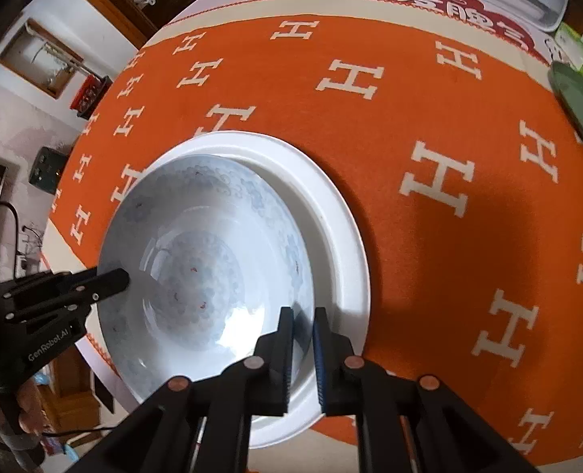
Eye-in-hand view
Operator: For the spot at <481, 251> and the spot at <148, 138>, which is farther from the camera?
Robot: the spot at <148, 138>
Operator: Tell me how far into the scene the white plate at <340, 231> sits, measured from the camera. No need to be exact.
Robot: about 5 in
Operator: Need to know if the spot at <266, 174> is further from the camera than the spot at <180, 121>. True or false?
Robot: false
